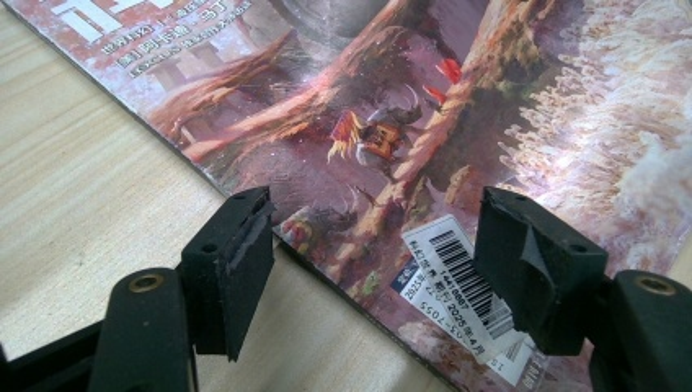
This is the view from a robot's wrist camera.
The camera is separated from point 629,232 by 11 centimetres.
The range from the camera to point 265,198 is 9 centimetres.
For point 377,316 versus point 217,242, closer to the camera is point 217,242.
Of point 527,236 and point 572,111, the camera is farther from point 572,111.
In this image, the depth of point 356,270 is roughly 9 centimetres.
